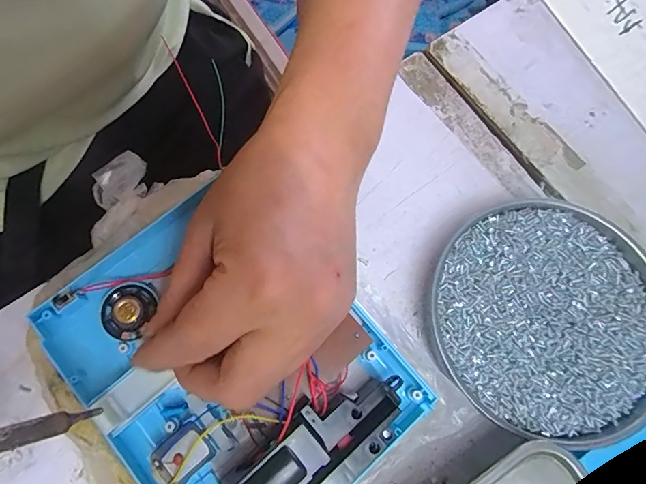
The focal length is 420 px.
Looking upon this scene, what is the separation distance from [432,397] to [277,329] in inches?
3.96

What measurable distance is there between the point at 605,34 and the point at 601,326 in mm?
224

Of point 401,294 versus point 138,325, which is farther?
point 401,294

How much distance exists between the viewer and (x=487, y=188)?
29.1 centimetres

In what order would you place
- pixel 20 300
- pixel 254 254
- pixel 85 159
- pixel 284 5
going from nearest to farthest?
pixel 254 254, pixel 20 300, pixel 85 159, pixel 284 5

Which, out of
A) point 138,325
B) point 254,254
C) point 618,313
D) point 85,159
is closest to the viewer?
point 254,254

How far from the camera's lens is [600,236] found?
27.0 cm

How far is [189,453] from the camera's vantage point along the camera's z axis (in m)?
0.18

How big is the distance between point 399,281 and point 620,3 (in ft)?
0.93

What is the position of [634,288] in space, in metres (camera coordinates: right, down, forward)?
(0.183, 0.027, 0.266)

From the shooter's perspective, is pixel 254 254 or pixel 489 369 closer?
pixel 254 254

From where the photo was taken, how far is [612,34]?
0.34 metres

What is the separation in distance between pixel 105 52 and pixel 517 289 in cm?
26.8

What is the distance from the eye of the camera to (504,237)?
266 mm

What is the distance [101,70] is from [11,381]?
18.4 cm

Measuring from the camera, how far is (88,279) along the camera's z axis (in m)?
0.21

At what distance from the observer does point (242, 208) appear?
0.507ft

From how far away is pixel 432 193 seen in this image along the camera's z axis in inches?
11.31

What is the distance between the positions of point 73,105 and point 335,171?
0.16 meters

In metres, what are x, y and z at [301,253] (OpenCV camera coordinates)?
(-0.008, 0.004, 0.152)

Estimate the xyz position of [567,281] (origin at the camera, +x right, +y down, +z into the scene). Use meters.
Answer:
(0.147, 0.024, 0.268)

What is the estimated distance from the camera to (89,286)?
206 millimetres

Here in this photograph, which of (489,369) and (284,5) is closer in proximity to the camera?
(489,369)
